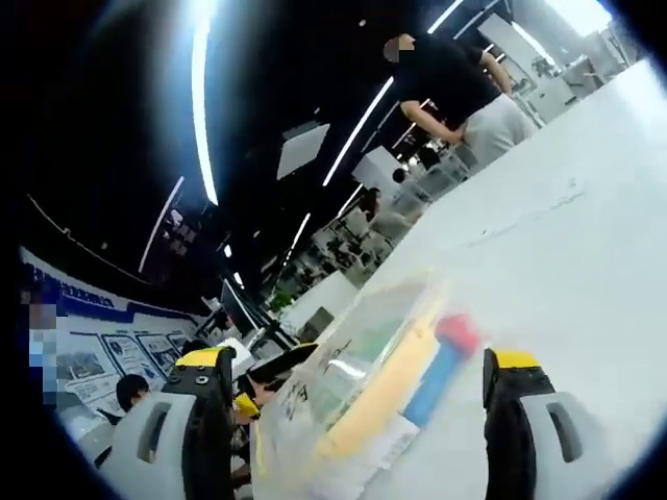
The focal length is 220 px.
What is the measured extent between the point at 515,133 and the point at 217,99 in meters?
2.664

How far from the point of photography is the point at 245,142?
2552mm

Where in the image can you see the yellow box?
(386, 391)

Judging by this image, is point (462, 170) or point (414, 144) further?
point (414, 144)

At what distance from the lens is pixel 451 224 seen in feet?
1.928

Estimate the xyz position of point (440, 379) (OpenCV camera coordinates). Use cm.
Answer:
(9.2, 13.7, 19.6)

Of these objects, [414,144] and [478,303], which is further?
[414,144]

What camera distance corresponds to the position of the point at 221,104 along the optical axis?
5.572ft

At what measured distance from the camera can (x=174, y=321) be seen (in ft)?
9.371

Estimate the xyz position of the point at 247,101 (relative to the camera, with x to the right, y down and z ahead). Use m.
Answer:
(-1.296, -1.829, 1.959)

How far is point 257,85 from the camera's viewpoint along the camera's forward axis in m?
1.850

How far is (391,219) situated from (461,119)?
1394mm

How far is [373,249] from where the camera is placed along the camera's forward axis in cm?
406.5

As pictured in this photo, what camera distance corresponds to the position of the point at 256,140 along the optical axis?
2694 mm

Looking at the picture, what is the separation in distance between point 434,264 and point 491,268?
196 millimetres

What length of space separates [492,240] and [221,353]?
0.406 metres

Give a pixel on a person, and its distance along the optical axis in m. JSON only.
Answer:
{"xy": [459, 89], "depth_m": 0.812}

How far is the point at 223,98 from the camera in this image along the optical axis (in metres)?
1.644
